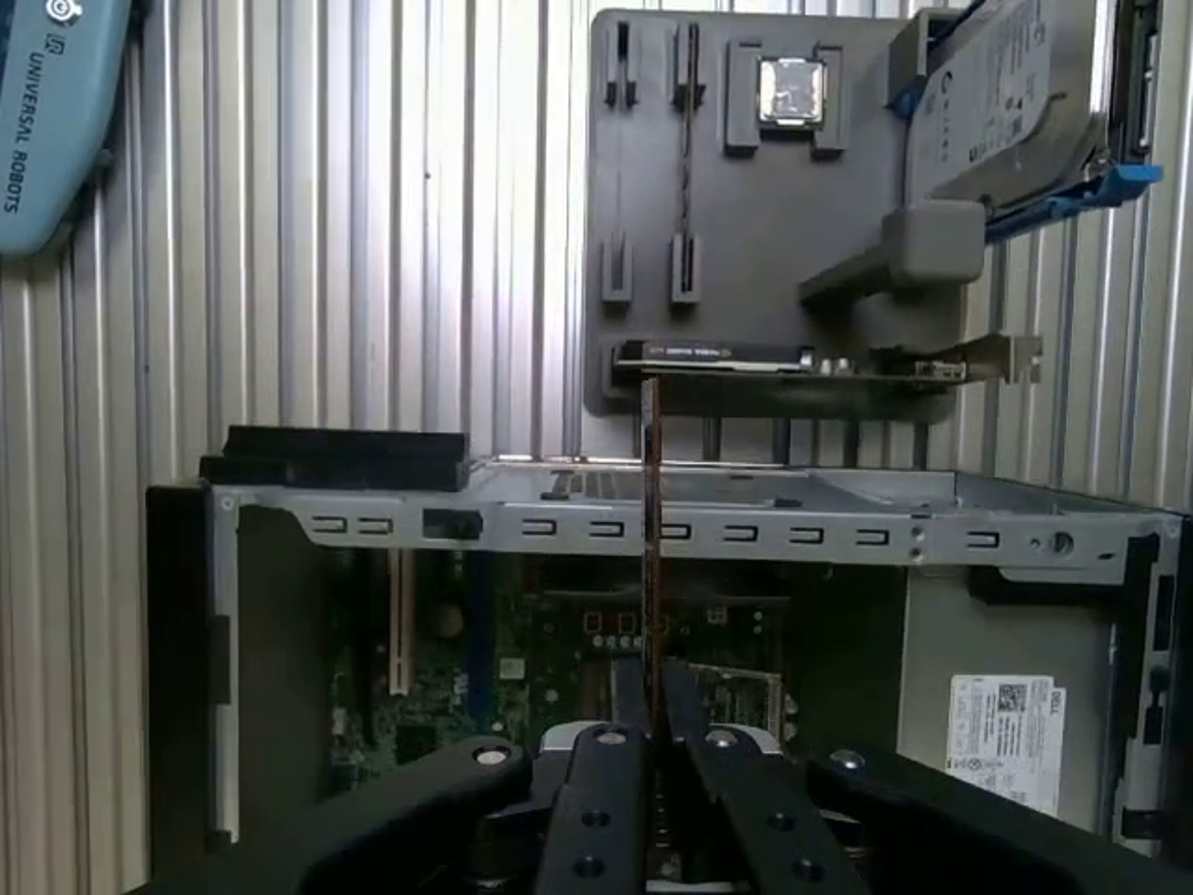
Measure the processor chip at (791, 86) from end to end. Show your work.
Real size ≈ 3.5 cm
Opposite edges: (791, 58), (791, 127)
Apparent size = 127 − 58 = 69 px
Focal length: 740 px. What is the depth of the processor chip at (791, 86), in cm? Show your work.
Depth = focal length × real size / apparent size = 740 × 3.5 / 69 = 37.5 cm
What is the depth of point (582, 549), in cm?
24.2
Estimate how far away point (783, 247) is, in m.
0.395
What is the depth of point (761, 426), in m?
0.410
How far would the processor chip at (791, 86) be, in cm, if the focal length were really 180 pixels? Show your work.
Depth = focal length × real size / apparent size = 180 × 3.5 / 69 = 9.1 cm
